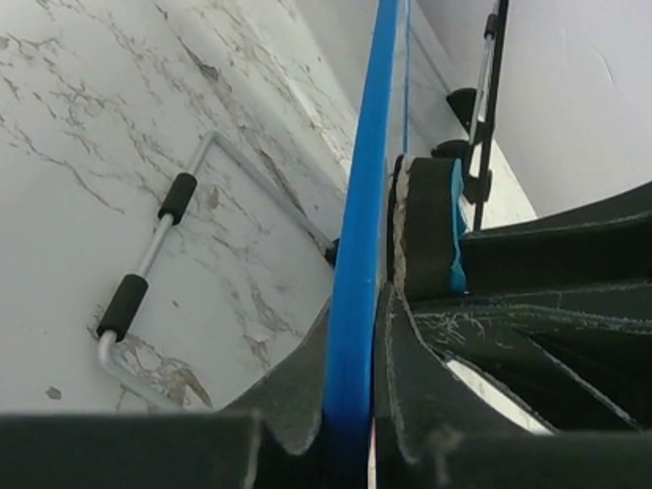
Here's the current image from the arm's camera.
Q: the depth at point (128,3), in centimetres? No need to be exact. Leave out the unit.
A: 32
Q: From the camera, how far is point (540,144), in centimetres? No need to be exact. Leave out the unit.
A: 85
Q: Give me the depth of point (425,19). (in centimetres) No need to be exact. Leave out the unit.
A: 78
